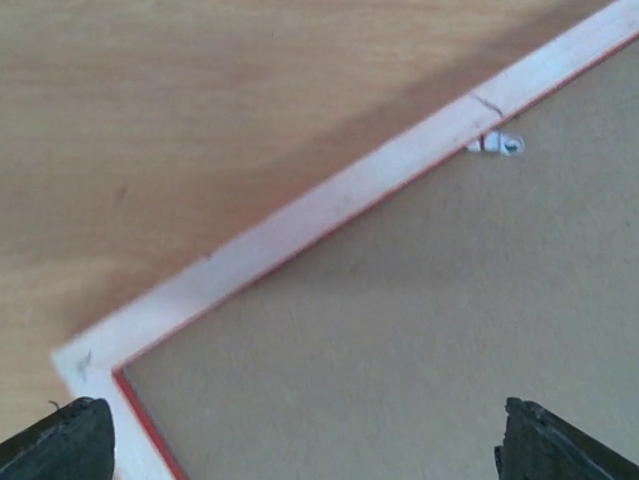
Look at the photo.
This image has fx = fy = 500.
A straight line from the surface at (41, 383) to the surface at (168, 309) would be 61 millimeters long.
Taking depth into account, the surface at (558, 375) and the surface at (262, 298) are 115 millimeters apart.
The depth at the surface at (335, 464) is 180 millimeters.
